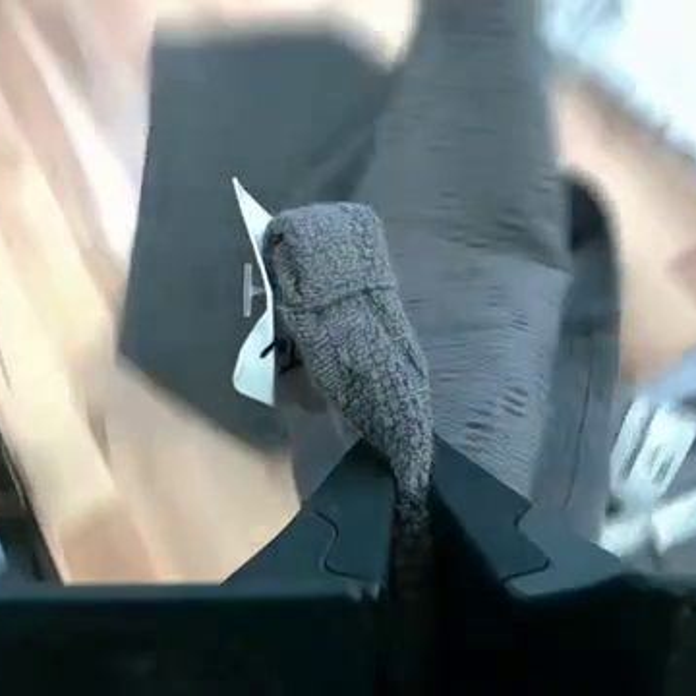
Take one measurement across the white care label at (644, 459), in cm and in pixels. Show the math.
Actual size ≈ 5.5 cm
Opposite edges: (623, 502), (671, 405)
Size in the image = √((671 − 623)² + (502 − 405)²) = 108 px
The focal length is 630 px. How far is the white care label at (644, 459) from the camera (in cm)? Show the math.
Distance = focal length × actual size / size in the image = 630 × 5.5 / 108 = 32.1 cm
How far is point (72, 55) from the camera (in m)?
0.48
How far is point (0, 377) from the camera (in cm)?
41.5
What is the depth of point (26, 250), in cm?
43.9
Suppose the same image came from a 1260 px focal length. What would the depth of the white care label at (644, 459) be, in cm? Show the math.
Distance = focal length × actual size / size in the image = 1260 × 5.5 / 108 = 64.2 cm
